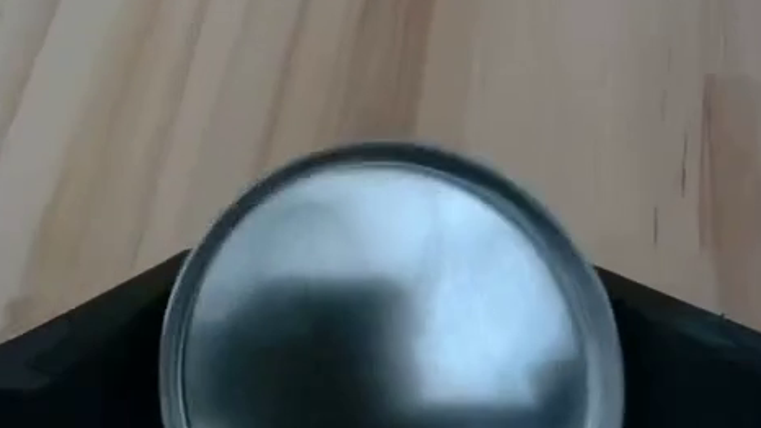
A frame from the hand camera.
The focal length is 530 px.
### Tell me the distance from the camera to the grey-blue-topped can.
1) 1.7 cm 2) 0.8 cm 3) 7.8 cm 4) 3.6 cm
3

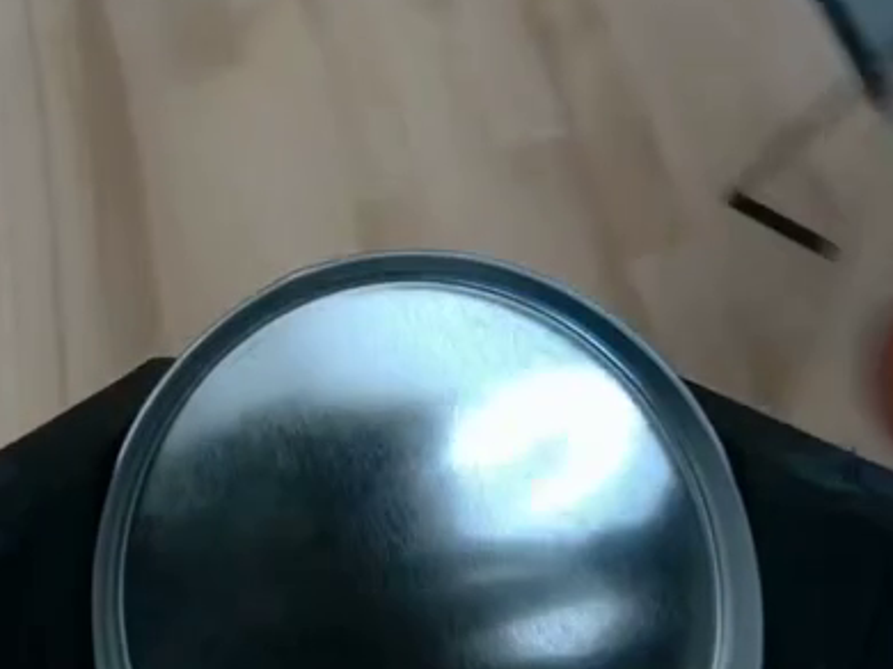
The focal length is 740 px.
### Tell me the distance from the camera to the grey-blue-topped can.
1) 19.1 cm 2) 8.8 cm
2

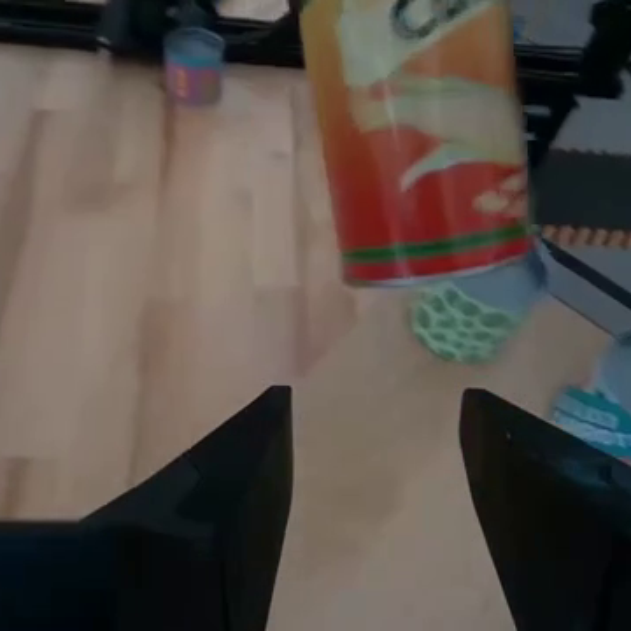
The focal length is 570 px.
### Tell me the distance from the camera to the can at (407, 58).
1) 5.0 cm 2) 17.0 cm 3) 7.5 cm 4) 11.3 cm
2

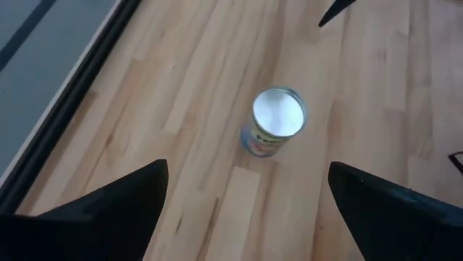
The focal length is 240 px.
### Tell me the distance from the camera to the can.
1) 27.9 cm 2) 47.4 cm 3) 80.4 cm
1

